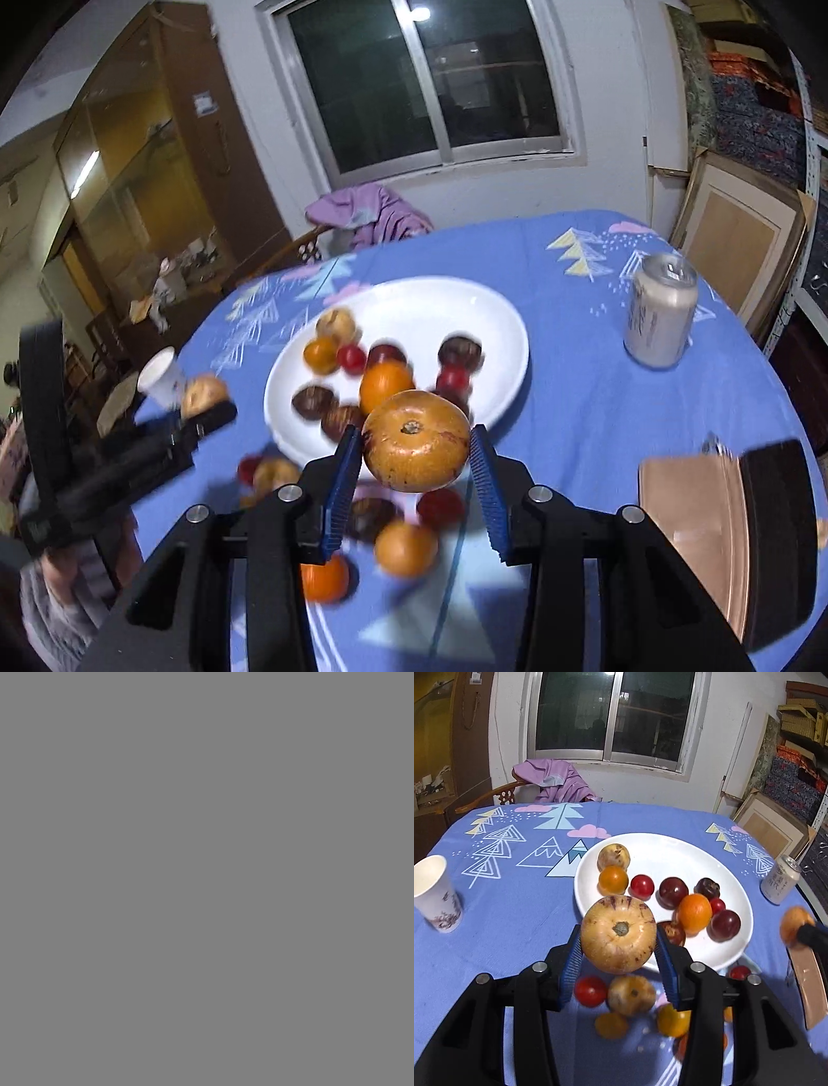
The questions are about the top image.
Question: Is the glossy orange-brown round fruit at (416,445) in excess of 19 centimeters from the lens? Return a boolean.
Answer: False

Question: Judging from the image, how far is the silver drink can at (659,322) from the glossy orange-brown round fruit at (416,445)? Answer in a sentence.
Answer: The vector from the silver drink can at (659,322) to the glossy orange-brown round fruit at (416,445) has a length of 22.4 centimeters.

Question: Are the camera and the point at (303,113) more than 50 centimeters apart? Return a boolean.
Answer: True

